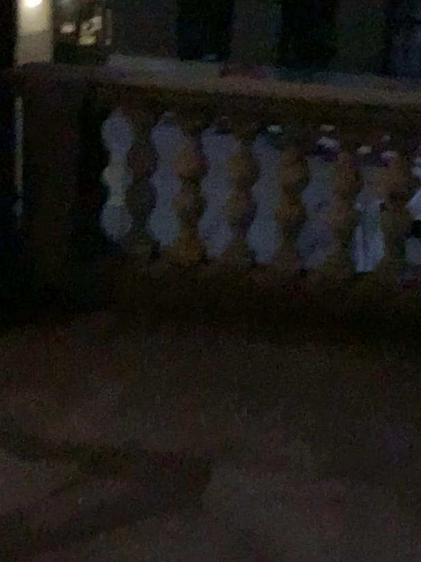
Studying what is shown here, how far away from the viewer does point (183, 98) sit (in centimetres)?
452

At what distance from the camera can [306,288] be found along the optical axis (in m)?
4.68

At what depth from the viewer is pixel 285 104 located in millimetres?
4423

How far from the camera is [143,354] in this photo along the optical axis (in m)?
4.22

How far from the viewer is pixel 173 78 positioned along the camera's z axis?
449 cm

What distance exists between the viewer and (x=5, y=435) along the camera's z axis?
350 cm

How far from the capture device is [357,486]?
10.9 feet

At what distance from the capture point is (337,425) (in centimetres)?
371
